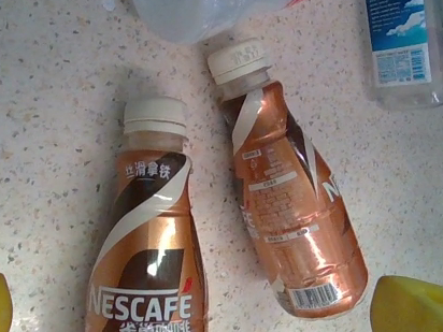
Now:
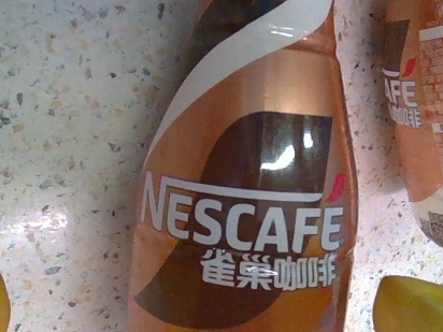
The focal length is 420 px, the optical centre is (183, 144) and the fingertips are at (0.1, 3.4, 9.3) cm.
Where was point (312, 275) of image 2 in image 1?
[176, 331]
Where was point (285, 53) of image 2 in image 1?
[158, 218]
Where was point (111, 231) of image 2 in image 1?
[72, 320]
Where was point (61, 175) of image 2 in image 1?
[42, 287]
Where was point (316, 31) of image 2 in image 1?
[174, 205]
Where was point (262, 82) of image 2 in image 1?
[147, 234]
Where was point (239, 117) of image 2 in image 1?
[136, 253]
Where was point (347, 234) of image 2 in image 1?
[196, 309]
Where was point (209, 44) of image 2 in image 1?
[121, 214]
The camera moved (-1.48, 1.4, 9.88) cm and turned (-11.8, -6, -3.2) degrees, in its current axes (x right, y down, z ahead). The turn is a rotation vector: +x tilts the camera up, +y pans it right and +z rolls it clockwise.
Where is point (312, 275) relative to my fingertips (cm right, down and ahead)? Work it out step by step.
Same point in image 1: (176, 331)
Lens distortion: small
Without the rotation = (176, 331) rotated by (11.8, 6, 3.2) degrees = (212, 236)
Parallax in x = 212 - 312 = -100 px
Pixels from centre = 212 - 183 = 29 px
Depth = (focal length * move right - pixels from centre * move ahead) / parallax = (420 * (-1.48) - 29 * 9.88) / (-100) = (-621.6 - 286.52) / (-100) = -908.12 / (-100) = 9.1 cm
Right of the camera = (x - centre x) * depth / focal length = (312 - 183) * 9.1 / 420 = 2.8 cm
Down from the camera = (y - centre y) * depth / focal length = (275 - 144) * 9.1 / 420 = 2.8 cm
From the fingertips = (right, down, depth) - fingertips = (2.8, 2.8, 9.1) - (0.1, 3.4, 9.3) = (2.7, -0.6, -0.2) cm
If I closed now, would that point be between the fingertips? maybe
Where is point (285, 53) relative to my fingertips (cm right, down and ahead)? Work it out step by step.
Same point in image 1: (158, 218)
Lens distortion: small
Without the rotation = (158, 218) rotated by (11.8, 6, 3.2) degrees = (201, 130)
Parallax in x = 201 - 285 = -84 px
Pixels from centre = 201 - 183 = 18 px
Depth = (focal length * move right - pixels from centre * move ahead) / parallax = (420 * (-1.48) - 18 * 9.88) / (-84) = (-621.6 - 177.84) / (-84) = -799.44 / (-84) = 9.5 cm
Right of the camera = (x - centre x) * depth / focal length = (285 - 183) * 9.5 / 420 = 2.3 cm
Down from the camera = (y - centre y) * depth / focal length = (53 - 144) * 9.5 / 420 = -2.1 cm
From the fingertips = (right, down, depth) - fingertips = (2.3, -2.1, 9.5) - (0.1, 3.4, 9.3) = (2.2, -5.5, 0.2) cm
If I closed now, would that point be between the fingertips? no
